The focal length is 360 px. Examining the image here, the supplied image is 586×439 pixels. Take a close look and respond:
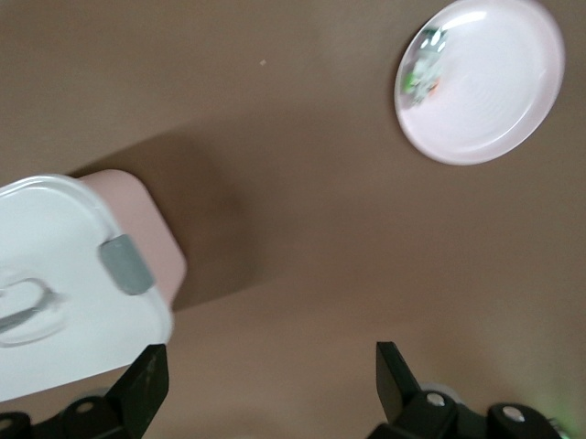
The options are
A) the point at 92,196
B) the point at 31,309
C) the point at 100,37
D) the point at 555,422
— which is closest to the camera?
the point at 92,196

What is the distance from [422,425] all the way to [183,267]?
48.0 cm

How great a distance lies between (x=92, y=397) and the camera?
0.11m

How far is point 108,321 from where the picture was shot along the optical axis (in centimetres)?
39.5

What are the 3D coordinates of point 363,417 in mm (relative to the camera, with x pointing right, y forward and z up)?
(123, 637, -357)

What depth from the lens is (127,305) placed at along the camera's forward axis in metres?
0.39

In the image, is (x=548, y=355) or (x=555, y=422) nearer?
(x=548, y=355)

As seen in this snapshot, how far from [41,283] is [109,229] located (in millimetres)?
110

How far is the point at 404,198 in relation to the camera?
0.48m

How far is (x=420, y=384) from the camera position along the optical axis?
23.51 inches

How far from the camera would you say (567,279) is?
512 mm

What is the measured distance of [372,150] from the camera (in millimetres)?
462

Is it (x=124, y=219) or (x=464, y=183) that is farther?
(x=464, y=183)

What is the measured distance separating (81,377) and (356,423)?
46.6cm

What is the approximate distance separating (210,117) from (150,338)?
0.28m

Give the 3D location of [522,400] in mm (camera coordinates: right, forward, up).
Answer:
(389, 600, -307)

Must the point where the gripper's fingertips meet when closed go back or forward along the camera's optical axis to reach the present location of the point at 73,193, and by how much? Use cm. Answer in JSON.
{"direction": "forward", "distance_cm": 17.9}

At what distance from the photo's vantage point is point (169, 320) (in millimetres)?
401

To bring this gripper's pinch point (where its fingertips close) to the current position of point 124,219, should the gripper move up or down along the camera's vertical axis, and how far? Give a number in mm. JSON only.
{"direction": "up", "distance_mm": 62}

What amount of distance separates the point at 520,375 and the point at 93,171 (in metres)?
0.74

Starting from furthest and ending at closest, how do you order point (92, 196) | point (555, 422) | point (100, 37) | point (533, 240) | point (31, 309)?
point (555, 422), point (533, 240), point (100, 37), point (31, 309), point (92, 196)

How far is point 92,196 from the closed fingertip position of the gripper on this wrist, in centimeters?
27.7

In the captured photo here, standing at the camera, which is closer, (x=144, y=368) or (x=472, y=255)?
(x=144, y=368)

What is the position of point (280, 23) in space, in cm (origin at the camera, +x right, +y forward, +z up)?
(-1.7, 41.3, 23.2)

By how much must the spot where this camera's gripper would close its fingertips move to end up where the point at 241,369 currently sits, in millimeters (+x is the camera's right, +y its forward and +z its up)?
(-83, 450, -199)

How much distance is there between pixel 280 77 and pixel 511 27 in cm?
26.9

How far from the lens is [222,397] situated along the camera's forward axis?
2.104 ft
